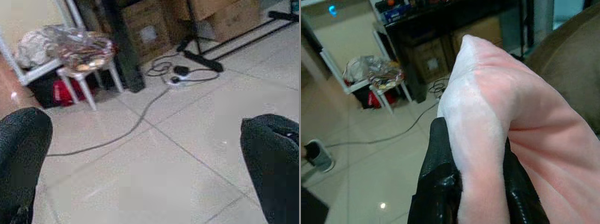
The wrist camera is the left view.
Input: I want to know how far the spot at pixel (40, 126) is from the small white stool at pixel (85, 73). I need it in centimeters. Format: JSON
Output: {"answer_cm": 157.3}
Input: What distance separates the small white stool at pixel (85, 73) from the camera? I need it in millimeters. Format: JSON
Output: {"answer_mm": 1614}
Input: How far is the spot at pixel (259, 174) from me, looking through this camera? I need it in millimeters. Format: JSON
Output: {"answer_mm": 94}
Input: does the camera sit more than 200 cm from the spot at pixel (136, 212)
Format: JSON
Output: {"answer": false}
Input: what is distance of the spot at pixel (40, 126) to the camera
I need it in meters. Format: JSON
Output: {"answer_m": 0.086}
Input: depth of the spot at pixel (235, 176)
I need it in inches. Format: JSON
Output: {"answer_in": 42.3}
